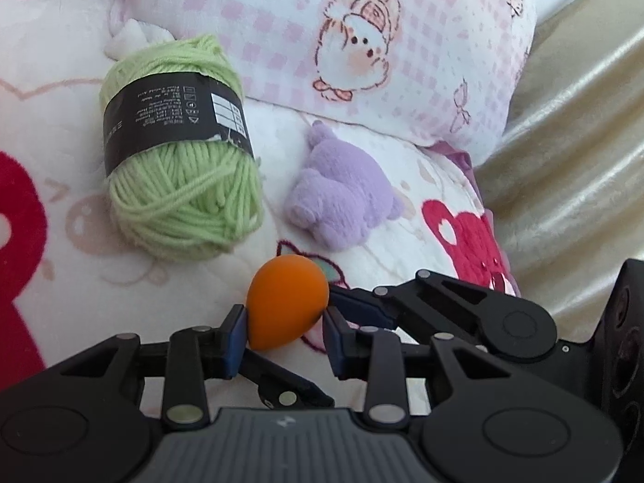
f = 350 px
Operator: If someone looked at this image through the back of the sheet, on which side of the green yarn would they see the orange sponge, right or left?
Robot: Left.
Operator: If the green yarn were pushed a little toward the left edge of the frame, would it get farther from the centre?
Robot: Yes.
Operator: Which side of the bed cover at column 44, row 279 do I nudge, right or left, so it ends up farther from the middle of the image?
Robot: Right.
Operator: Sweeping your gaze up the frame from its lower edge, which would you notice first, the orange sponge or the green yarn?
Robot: The orange sponge.
